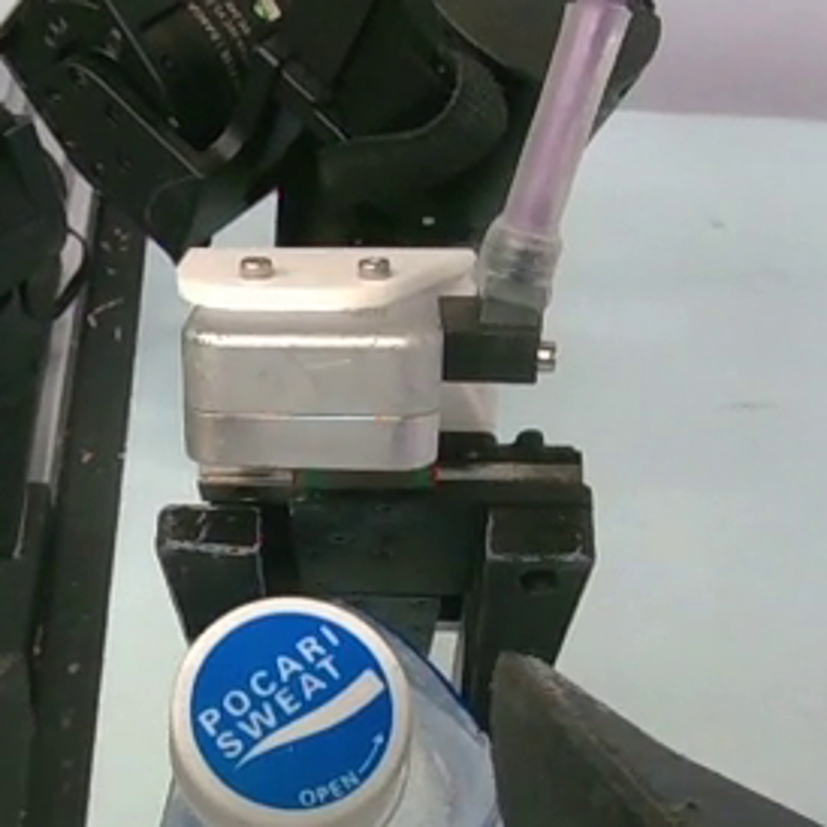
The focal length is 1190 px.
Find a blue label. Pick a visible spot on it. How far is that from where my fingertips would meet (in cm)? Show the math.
Where the fingertips would meet: at (257, 677), depth ≈ 14.9 cm
Blue label: at (291, 716), depth ≈ 13.9 cm
Ahead = object depth - fingertip depth = 13.9 - 14.9 = -1.0 cm
Right of the fingertips ≈ 0.4 cm
Down from the fingertips ≈ 0.3 cm
Straight-line distance = √(ahead² + right² + down²) = √((-1.0)² + 0.4² + 0.3²) = 1.1 cm
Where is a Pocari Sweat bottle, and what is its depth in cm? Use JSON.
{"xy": [330, 807], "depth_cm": 13.6}
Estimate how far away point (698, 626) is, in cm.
52.0
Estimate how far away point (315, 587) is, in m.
0.28
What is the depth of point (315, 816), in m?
0.14
